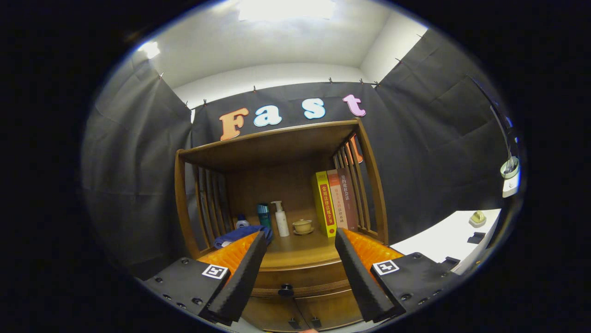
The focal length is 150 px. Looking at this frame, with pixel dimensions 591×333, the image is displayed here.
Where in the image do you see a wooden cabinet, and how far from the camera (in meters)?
(281, 185), 0.673 meters

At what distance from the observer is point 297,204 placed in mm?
656

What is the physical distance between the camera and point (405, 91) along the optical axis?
1.02 m

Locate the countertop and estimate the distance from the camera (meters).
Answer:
[300,251], 0.390 meters

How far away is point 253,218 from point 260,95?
120.7 cm

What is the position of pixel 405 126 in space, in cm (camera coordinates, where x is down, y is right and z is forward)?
(-49.7, 98.3, 109.8)

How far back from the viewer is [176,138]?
86.5 cm

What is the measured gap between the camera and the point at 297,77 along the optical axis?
156.9 cm

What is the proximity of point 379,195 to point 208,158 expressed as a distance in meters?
0.51

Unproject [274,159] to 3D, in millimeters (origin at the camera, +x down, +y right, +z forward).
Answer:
(-58, -99, 596)

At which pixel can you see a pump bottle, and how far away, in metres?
[280,219], 0.601 metres

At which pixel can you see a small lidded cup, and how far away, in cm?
[302, 226], 56.7 cm

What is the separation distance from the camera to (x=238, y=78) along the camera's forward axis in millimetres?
1496

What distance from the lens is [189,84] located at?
1427 millimetres

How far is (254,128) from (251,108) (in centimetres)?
24.7

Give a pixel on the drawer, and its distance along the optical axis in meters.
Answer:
[300,280], 0.266 meters

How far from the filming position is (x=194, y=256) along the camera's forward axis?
284 millimetres

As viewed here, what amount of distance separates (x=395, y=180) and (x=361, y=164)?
351 mm

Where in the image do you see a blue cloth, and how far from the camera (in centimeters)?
(239, 234), 44.3 centimeters

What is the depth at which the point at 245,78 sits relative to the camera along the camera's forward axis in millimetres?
1503

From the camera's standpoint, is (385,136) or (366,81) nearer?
(385,136)

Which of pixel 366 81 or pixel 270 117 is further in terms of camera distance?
pixel 366 81

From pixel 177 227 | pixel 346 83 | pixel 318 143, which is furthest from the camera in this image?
pixel 346 83
